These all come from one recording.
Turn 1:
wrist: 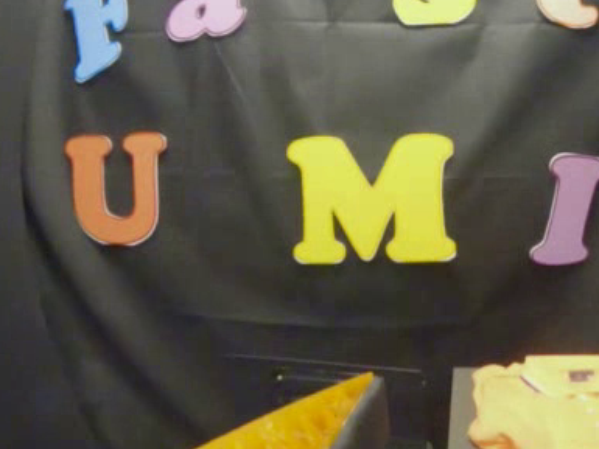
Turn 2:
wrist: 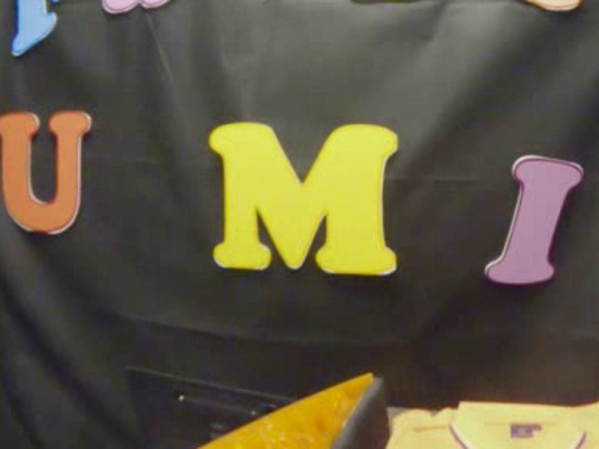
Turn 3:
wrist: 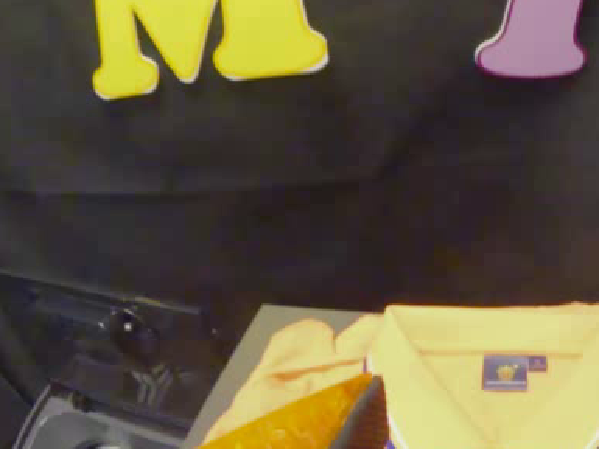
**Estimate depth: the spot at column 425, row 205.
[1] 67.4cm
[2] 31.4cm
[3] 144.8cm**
[1]

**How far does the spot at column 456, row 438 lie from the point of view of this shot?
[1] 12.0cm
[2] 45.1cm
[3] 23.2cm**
[3]

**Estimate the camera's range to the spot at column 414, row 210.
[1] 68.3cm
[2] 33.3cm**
[1]

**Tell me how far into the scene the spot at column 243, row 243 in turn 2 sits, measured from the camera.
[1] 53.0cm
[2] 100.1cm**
[2]

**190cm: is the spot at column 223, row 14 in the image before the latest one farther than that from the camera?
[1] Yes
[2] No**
[2]

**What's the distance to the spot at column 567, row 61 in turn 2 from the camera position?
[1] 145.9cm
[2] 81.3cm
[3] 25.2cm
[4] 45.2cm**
[2]

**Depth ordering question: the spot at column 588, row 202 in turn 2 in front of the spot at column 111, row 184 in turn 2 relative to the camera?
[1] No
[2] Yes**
[2]

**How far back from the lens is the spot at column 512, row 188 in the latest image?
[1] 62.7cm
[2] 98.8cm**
[1]

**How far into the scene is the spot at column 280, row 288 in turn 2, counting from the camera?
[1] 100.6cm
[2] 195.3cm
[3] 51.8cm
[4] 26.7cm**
[1]

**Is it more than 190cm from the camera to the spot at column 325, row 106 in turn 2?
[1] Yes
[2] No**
[2]

